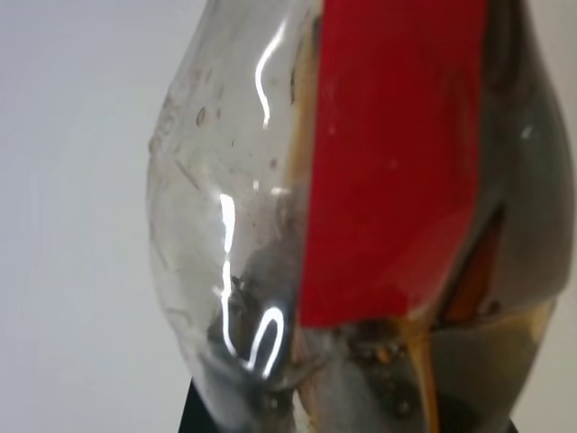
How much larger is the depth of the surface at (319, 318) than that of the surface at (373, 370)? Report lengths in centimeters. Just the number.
4.2
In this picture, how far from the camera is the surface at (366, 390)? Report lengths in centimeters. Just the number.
9.5
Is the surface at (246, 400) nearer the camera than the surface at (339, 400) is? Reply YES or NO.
YES
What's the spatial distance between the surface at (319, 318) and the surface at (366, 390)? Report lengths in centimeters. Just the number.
4.5
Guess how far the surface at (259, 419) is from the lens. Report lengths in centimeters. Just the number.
7.5
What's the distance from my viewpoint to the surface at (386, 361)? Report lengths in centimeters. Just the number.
9.9
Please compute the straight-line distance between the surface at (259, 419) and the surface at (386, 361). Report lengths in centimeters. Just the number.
4.1
